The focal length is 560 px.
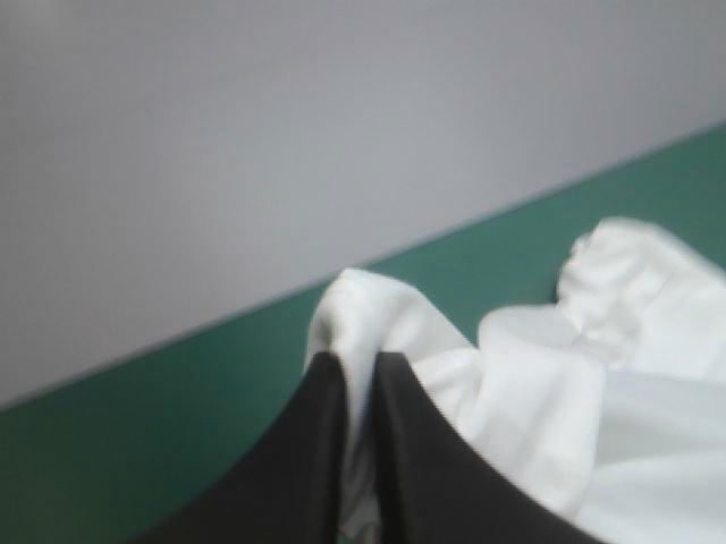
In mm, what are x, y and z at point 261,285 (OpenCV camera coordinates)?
(-102, 43, 588)

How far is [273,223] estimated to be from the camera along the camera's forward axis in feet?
1.910

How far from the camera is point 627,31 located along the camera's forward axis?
0.651 meters

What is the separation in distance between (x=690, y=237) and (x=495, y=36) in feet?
0.974

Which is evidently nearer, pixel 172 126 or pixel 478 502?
pixel 478 502

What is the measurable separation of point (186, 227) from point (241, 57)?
0.182 meters

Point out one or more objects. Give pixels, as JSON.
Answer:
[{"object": "T-shirt", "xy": [455, 364]}]

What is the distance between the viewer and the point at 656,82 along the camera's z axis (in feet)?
2.214

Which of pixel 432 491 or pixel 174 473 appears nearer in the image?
pixel 432 491

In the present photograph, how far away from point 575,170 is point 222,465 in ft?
1.639

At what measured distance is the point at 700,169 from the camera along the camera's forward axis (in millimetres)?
651

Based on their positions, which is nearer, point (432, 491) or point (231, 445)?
point (432, 491)

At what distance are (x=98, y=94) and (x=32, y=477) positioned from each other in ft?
1.165

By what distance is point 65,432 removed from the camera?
1.687 ft

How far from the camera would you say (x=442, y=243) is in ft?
2.011

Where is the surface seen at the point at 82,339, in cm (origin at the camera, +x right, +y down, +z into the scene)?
(-26.9, 9.3, 55.2)

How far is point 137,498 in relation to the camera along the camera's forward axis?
47.2cm

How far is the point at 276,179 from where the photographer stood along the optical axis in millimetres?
578
